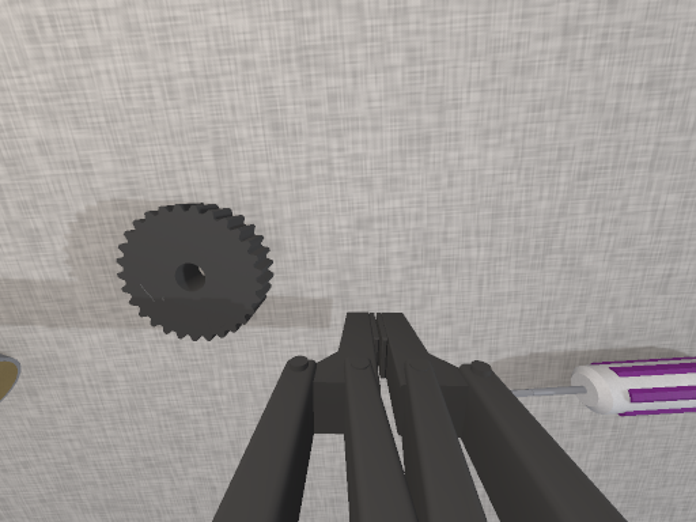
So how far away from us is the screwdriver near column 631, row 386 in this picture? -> around 0.105 m
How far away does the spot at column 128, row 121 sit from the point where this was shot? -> around 0.095 m
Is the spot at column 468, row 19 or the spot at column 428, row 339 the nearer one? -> the spot at column 468, row 19
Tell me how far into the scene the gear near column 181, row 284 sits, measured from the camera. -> around 0.096 m
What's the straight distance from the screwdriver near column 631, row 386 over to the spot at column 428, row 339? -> around 0.082 m
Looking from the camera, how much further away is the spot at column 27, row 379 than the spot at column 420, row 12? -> around 0.035 m
